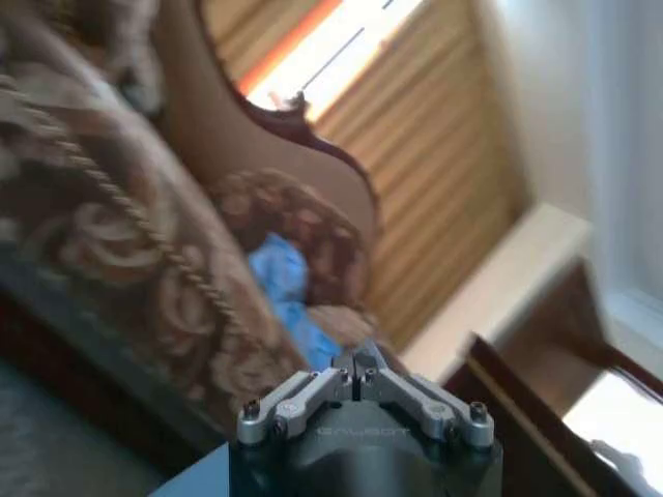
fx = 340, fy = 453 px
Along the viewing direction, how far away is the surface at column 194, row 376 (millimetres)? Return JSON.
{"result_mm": 720}
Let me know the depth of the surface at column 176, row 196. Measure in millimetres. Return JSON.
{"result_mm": 705}
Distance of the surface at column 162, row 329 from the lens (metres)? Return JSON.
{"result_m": 0.668}
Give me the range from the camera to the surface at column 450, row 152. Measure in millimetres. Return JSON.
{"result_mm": 2817}
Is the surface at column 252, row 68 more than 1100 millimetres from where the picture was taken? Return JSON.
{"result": true}
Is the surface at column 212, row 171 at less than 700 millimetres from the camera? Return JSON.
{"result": false}
